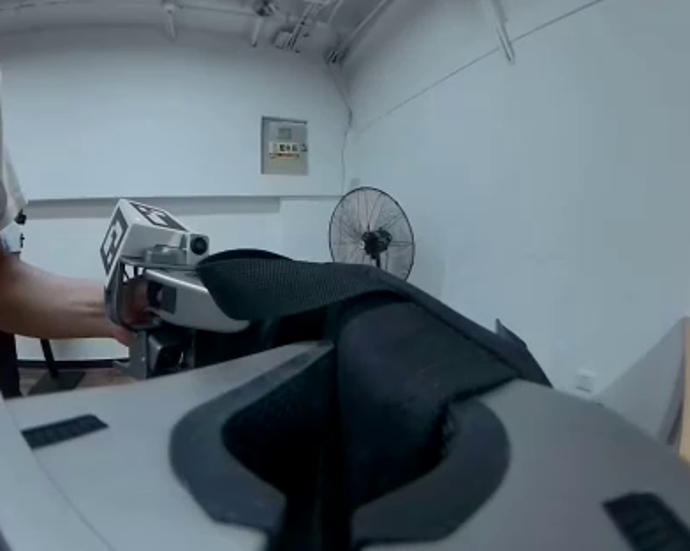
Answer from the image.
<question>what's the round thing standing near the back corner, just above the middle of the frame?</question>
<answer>It's a black fan.</answer>
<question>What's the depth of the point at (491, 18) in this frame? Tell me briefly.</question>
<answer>Looks like 94 centimeters.</answer>
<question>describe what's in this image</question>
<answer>A wrist-style camera view of a white-walled room, with grey gripper jaws around black fabric up close, a person's arm holding another device on the left, and a black fan in the background.</answer>
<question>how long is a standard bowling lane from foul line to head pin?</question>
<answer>60 feet, about 18.3 m</answer>
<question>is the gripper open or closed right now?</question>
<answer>It looks mostly closed, with black fabric held between the jaws.</answer>
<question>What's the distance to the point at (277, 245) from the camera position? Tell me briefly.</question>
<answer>Somewhere near 245 centimeters.</answer>
